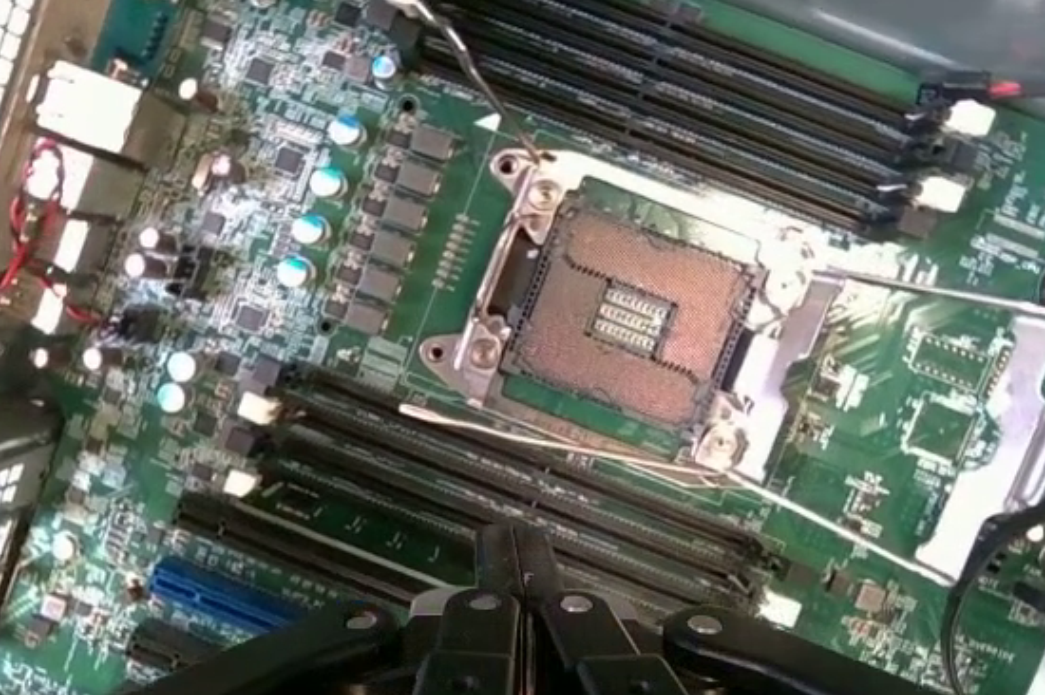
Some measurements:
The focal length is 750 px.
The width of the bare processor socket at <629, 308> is 5.7 centimeters.
